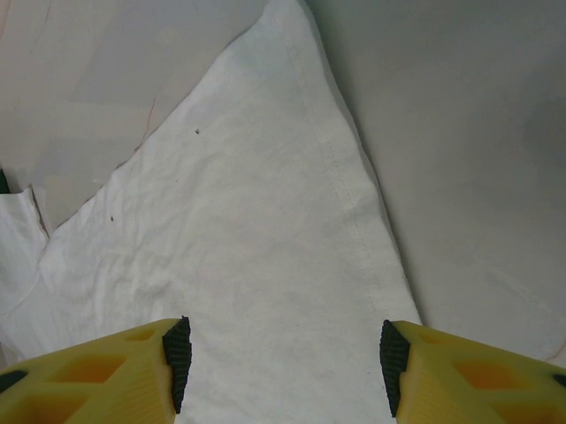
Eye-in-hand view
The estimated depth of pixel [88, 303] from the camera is 0.351 metres.
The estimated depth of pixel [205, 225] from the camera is 0.216 metres.
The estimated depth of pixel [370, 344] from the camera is 0.158 metres.
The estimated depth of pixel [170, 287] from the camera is 0.252 metres.
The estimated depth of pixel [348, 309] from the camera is 0.163 metres.
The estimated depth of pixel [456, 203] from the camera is 0.127 metres.
